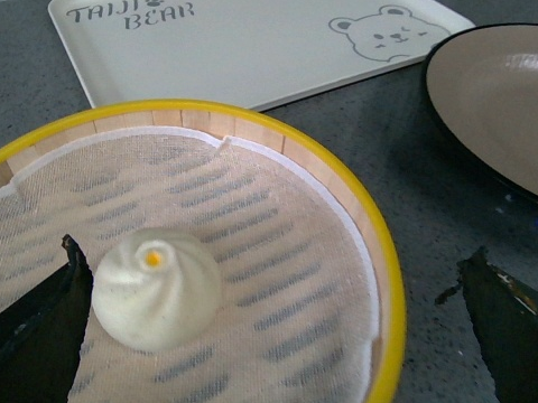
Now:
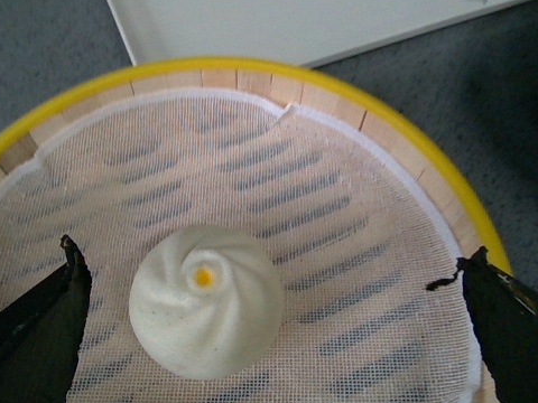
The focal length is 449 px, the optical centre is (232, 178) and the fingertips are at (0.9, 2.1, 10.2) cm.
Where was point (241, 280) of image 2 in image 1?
[184, 261]
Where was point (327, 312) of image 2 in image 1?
[260, 297]
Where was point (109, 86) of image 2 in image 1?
[75, 124]
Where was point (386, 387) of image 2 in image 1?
[309, 351]
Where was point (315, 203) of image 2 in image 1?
[249, 214]
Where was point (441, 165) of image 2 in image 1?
[343, 174]
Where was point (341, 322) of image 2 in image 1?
[271, 304]
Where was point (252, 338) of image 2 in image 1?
[195, 309]
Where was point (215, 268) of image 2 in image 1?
[163, 252]
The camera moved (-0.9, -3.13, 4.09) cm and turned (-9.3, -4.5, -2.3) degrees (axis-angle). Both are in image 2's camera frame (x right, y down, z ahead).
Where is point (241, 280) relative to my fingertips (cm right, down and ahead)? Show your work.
Match in image 1: (184, 261)
Lens distortion: small
Without the rotation = (184, 261) rotated by (9.3, 4.5, 2.3) degrees = (218, 186)
Disparity in y = 186 - 280 = -94 px
Pixels from centre = 186 - 178 = 8 px
Depth = (focal length · move down - pixels from centre · move ahead) / disparity = (449 · (-3.13) - 8 · 4.09) / (-94) = (-1405.37 - 32.72) / (-94) = -1438.09 / (-94) = 15.3 cm
Right of the camera = (x - centre x) · depth / focal length = (241 - 232) · 15.3 / 449 = 0.3 cm
Down from the camera = (y - centre y) · depth / focal length = (280 - 178) · 15.3 / 449 = 3.5 cm
Offset = (right, down, depth) - fingertips = (0.3, 3.5, 15.3) - (0.9, 2.1, 10.2) = (-0.6, 1.4, 5.1) cm
Would the fingertips close on that exact spot? no
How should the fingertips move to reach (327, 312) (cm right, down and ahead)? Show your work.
Match in image 1: (260, 297)
Lens distortion: small
Without the rotation = (260, 297) rotated by (9.3, 4.5, 2.3) degrees = (291, 224)
Disparity in y = 224 - 312 = -88 px
Pixels from centre = 224 - 178 = 46 px
Depth = (focal length · move down - pixels from centre · move ahead) / disparity = (449 · (-3.13) - 46 · 4.09) / (-88) = (-1405.37 - 188.14) / (-88) = -1593.51 / (-88) = 18.1 cm
Right of the camera = (x - centre x) · depth / focal length = (327 - 232) · 18.1 / 449 = 3.8 cm
Down from the camera = (y - centre y) · depth / focal length = (312 - 178) · 18.1 / 449 = 5.4 cm
Offset = (right, down, depth) - fingertips = (3.8, 5.4, 18.1) - (0.9, 2.1, 10.2) = (2.9, 3.3, 7.9) cm
Would the fingertips close on that exact spot? no
